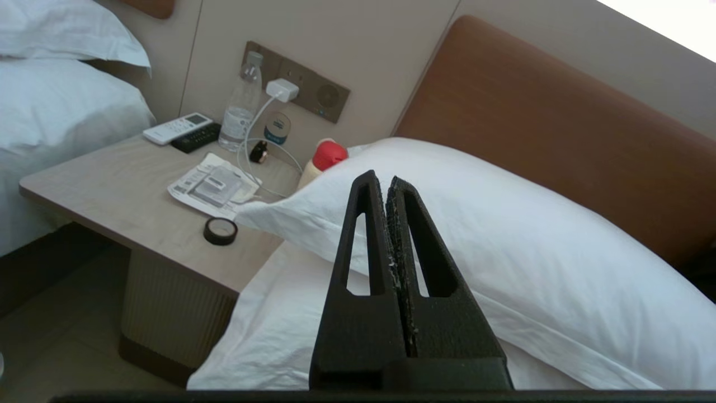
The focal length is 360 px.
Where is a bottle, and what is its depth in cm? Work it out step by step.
Location: (242, 107)
Opposite edges: (227, 149), (261, 55)
Apparent size = √((261 − 227)² + (149 − 55)²) = 100 px
Physical size ≈ 24.9 cm
Depth = focal length × physical size ÷ apparent size = 360 × 24.9 ÷ 100 = 89.6 cm
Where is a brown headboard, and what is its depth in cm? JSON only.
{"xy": [505, 105], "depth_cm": 79.6}
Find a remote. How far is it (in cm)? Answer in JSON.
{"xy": [163, 133], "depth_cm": 85.0}
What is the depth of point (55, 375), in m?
0.88
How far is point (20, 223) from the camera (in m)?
0.66
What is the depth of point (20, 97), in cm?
64.0
